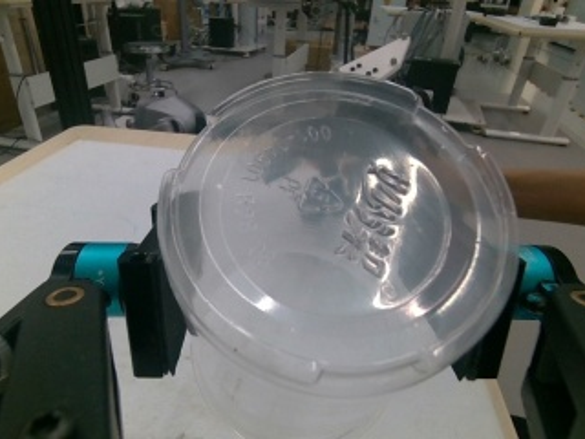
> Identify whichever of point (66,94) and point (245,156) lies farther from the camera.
Point (66,94)
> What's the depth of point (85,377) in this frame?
5.3 cm
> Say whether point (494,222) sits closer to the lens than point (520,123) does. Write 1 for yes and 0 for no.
1
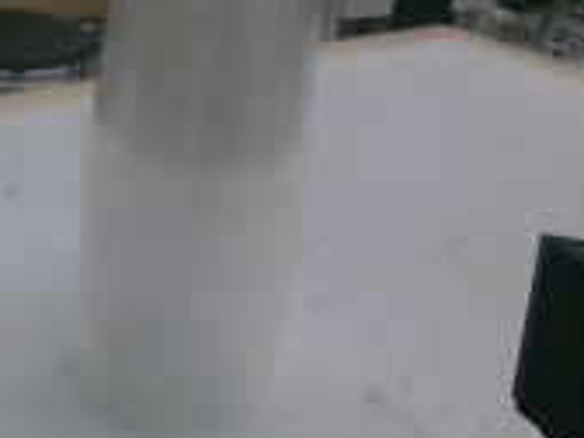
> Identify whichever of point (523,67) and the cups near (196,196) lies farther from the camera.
Point (523,67)
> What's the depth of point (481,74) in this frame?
67.4 cm
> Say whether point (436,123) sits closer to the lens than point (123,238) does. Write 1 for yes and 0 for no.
0
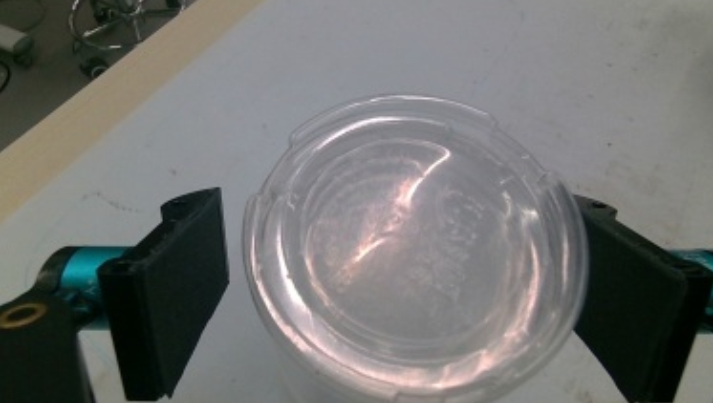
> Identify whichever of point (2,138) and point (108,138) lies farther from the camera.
Point (2,138)
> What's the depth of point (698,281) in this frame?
6.7 cm
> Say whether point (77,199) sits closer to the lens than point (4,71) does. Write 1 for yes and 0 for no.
1
